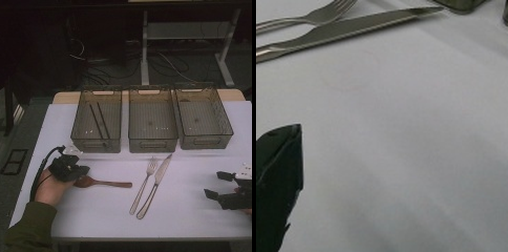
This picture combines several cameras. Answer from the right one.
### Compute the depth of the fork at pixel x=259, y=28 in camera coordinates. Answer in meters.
0.231 m, roughly.

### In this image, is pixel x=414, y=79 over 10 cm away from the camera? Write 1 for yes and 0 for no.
1

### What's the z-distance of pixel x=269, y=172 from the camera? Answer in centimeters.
I'd estimate 7.0 cm.

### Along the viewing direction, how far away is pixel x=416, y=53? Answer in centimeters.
That's 20.1 cm.

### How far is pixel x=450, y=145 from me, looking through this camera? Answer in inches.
About 6.1 in from the camera.

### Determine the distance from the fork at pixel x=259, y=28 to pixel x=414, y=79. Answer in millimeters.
About 132 mm apart.

